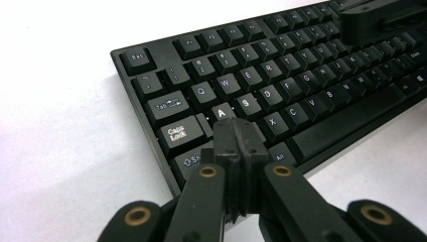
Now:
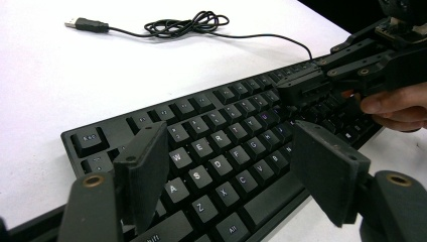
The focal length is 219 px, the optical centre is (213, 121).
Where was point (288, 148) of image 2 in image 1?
[345, 86]
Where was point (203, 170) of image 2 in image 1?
[252, 98]
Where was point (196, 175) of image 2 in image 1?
[245, 103]
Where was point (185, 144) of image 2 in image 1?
[234, 71]
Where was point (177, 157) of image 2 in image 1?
[225, 83]
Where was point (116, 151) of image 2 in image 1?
[164, 73]
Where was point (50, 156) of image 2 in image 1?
[101, 76]
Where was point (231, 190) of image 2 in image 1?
[280, 120]
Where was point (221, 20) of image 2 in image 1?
out of view
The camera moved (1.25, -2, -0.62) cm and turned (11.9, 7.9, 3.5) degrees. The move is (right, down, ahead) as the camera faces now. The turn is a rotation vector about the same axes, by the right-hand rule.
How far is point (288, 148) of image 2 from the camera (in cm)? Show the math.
Same point in image 1: (345, 86)
Lens distortion: small
Without the rotation = (345, 86) rotated by (-11.9, -7.9, -3.5) degrees = (304, 126)
Shift in y = 126 - 148 = -22 px
Pixels from centre = 126 - 121 = 5 px
Depth = (focal length × move down - pixels from centre × move ahead) / shift = (219 × (-2) - 5 × (-0.62)) / (-22) = (-438 - (-3.1)) / (-22) = -434.9 / (-22) = 19.8 cm
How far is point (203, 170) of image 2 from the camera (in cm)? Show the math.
Same point in image 1: (252, 98)
Lens distortion: small
Without the rotation = (252, 98) rotated by (-11.9, -7.9, -3.5) degrees = (221, 142)
Shift in y = 142 - 170 = -28 px
Pixels from centre = 142 - 121 = 21 px
Depth = (focal length × move down - pixels from centre × move ahead) / shift = (219 × (-2) - 21 × (-0.62)) / (-28) = (-438 - (-13.02)) / (-28) = -424.98 / (-28) = 15.2 cm
